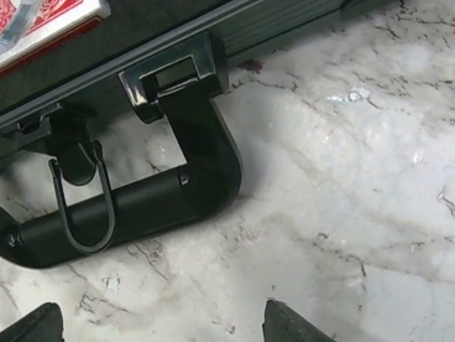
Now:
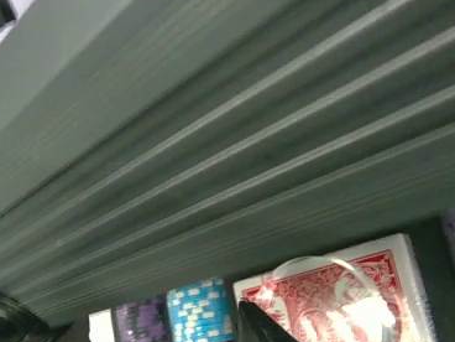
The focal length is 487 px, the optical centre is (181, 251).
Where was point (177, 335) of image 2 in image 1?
out of view
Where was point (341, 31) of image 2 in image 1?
out of view
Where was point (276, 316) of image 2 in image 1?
out of view
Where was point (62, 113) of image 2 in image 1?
out of view
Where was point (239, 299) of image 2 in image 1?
out of view
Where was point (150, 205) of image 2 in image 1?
out of view
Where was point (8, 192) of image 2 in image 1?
out of view
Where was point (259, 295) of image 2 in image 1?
out of view
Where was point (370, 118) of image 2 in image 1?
out of view
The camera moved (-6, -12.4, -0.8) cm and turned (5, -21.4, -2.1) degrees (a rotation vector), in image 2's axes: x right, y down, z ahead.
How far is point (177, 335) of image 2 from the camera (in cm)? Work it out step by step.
Same point in image 1: out of view, so can't triangulate
Depth by eye: about 26.9 cm
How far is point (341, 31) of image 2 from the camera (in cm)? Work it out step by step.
Same point in image 1: out of view, so can't triangulate
Depth by eye: about 5.2 cm
